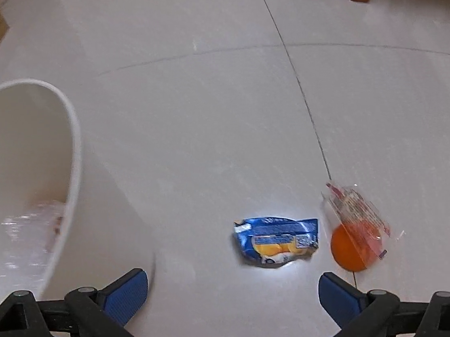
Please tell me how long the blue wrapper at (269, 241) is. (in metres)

0.10 m.

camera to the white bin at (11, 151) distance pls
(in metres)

0.28 m.

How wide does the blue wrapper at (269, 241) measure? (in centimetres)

6 cm.

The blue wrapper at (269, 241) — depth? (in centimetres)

38 cm.

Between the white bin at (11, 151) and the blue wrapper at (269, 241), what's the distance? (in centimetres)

33 cm.

